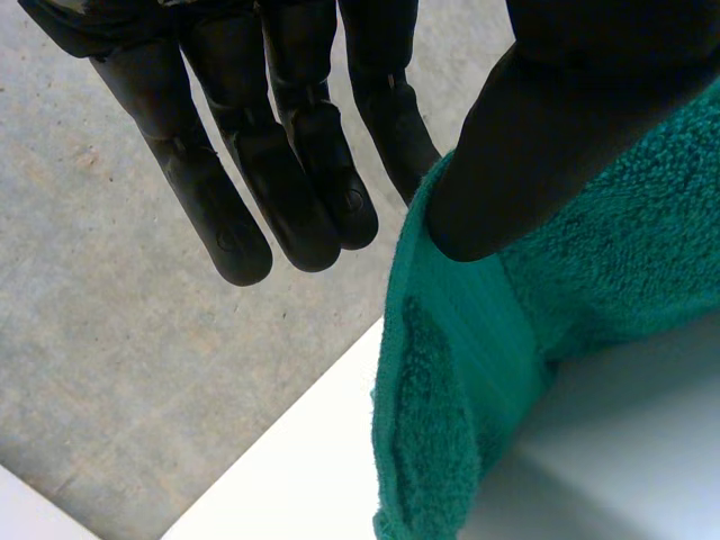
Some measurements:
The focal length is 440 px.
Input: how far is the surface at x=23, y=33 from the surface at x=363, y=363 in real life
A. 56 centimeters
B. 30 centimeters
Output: A. 56 centimeters
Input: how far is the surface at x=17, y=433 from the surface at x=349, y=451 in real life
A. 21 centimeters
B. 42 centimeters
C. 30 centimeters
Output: B. 42 centimeters
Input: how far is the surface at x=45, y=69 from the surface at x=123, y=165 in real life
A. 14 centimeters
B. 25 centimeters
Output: A. 14 centimeters
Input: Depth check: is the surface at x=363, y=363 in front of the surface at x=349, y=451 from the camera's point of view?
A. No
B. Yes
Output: A. No
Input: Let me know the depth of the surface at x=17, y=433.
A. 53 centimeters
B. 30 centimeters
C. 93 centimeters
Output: A. 53 centimeters
